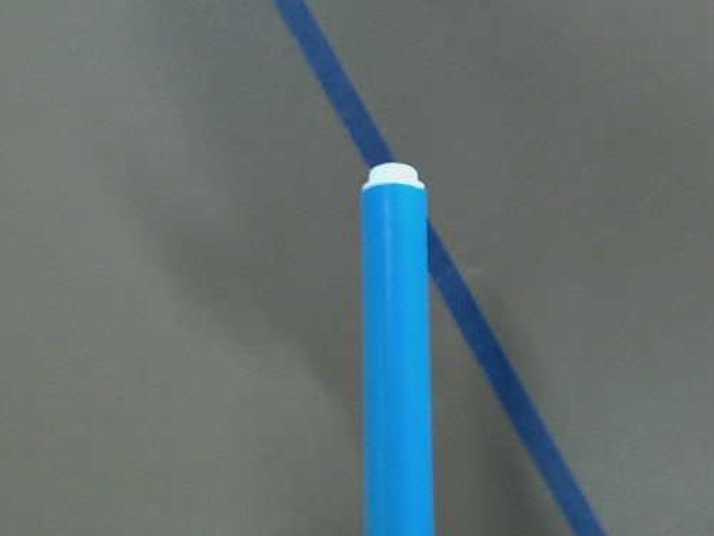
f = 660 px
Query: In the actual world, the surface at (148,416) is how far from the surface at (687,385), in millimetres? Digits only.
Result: 206
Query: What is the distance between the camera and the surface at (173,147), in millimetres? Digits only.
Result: 258
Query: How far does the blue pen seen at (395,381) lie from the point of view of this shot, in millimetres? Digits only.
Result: 144
